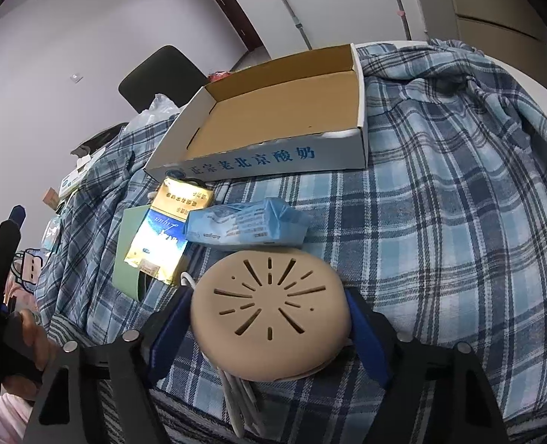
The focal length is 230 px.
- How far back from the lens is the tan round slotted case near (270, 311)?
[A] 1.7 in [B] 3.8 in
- [B] 3.8 in
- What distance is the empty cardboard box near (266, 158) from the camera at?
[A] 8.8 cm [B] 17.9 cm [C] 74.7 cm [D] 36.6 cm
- [B] 17.9 cm
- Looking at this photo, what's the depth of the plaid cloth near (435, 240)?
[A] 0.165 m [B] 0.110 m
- [B] 0.110 m
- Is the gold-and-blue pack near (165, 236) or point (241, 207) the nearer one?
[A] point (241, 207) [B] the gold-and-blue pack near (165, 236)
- [A] point (241, 207)
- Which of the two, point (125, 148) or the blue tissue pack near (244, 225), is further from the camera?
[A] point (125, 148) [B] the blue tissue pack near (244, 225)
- [A] point (125, 148)
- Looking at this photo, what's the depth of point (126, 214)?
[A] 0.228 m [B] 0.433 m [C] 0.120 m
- [A] 0.228 m
